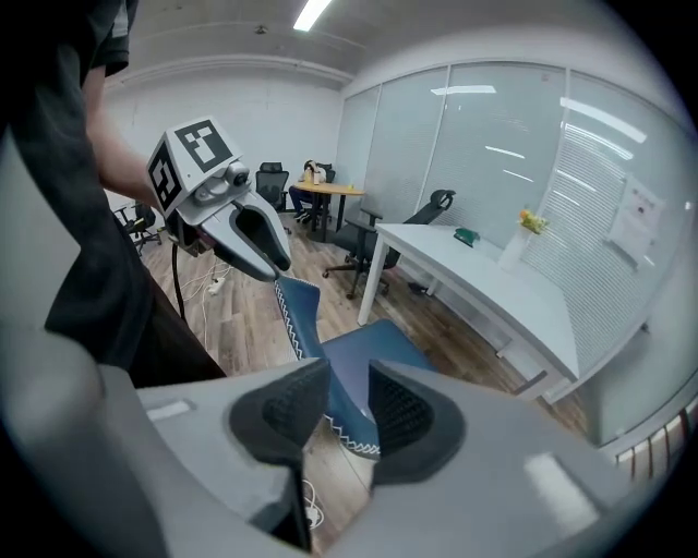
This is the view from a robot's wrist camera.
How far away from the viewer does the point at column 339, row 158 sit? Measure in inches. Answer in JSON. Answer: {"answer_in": 107.7}
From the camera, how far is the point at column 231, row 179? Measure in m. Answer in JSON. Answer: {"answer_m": 0.135}
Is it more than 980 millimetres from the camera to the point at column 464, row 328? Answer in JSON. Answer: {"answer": true}
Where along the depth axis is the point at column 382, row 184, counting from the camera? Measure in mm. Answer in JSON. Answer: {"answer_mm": 2037}
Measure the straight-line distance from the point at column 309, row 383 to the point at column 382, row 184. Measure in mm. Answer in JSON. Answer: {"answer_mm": 2419}
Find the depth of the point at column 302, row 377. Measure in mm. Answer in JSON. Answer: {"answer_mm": 82}
